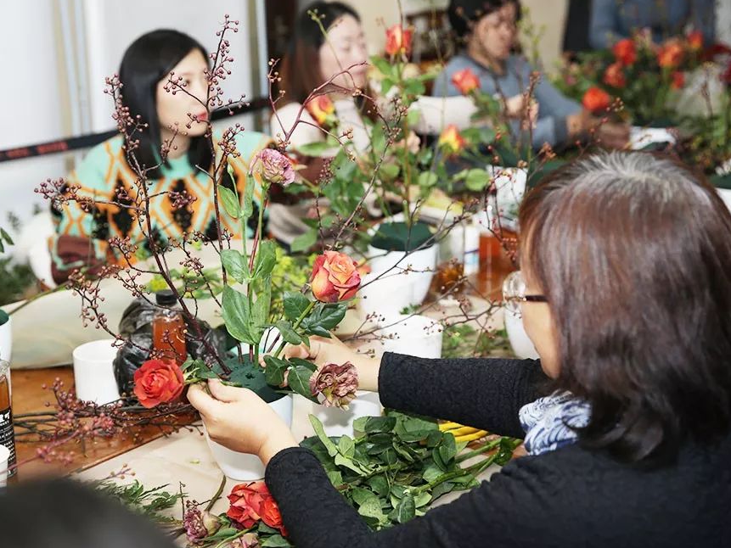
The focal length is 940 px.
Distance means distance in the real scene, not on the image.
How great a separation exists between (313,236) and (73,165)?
2.02 m

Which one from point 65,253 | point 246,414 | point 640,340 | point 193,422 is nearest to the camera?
point 640,340

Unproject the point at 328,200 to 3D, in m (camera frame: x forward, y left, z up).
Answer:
(2.01, 0.08, 0.16)

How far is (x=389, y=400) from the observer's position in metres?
1.33

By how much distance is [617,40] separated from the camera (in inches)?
165

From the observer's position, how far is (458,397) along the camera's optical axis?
51.4 inches

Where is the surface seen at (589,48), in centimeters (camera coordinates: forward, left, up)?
(510, -121, 122)

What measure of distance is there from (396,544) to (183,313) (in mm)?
459

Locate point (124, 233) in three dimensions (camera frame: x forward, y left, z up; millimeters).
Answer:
(2350, 609, 102)

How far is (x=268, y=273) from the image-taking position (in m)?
1.23

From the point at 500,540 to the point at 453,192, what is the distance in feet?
5.18

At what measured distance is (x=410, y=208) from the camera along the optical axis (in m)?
2.04

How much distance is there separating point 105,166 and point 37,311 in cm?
87

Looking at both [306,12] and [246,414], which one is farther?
[306,12]

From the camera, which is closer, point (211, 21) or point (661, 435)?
point (661, 435)

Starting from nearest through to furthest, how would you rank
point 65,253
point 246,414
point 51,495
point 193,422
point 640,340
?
point 51,495 < point 640,340 < point 246,414 < point 193,422 < point 65,253

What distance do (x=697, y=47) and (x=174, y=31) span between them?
5.97ft

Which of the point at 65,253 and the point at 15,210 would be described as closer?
the point at 65,253

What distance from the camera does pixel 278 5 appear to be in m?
4.53

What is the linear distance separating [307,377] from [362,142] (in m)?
1.40

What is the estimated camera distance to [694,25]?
4.44 meters

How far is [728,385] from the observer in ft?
3.02

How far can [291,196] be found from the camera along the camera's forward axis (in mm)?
2255
